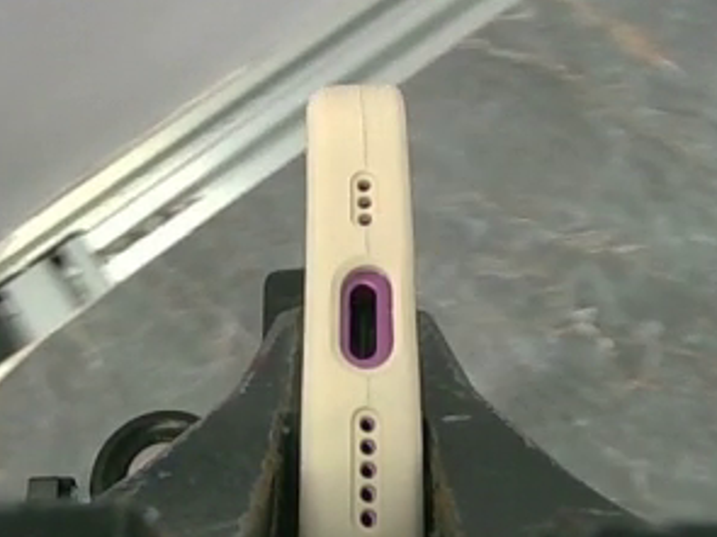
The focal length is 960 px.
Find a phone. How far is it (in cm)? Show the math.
Location: (360, 421)
Edges: (300, 427), (421, 427)
Size in pixels = 421 - 300 = 121 px
True size ≈ 1.2 cm
Depth = focal length · true size / size in pixels = 960 · 1.2 / 121 = 9.5 cm
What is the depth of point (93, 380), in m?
0.370
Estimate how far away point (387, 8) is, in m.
0.445
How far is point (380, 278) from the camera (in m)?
0.100
